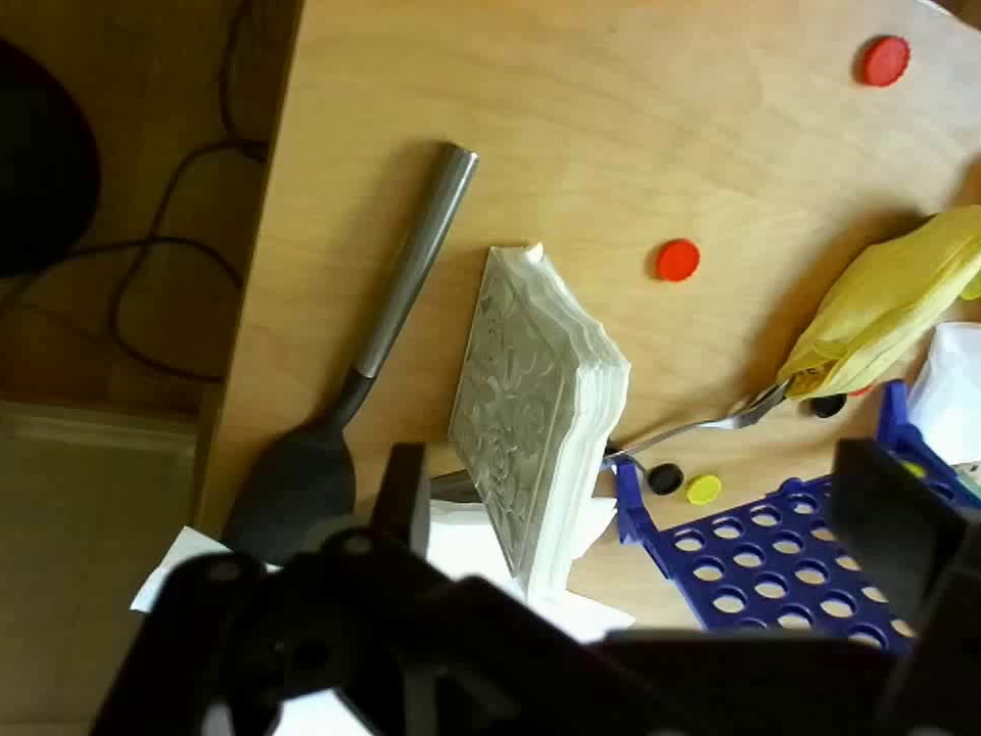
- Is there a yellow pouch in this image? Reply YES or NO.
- YES.
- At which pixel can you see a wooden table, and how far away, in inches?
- <591, 111>, 18.5in
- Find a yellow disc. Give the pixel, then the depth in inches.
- <704, 488>, 26.6in
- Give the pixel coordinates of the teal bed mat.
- Not in this picture.
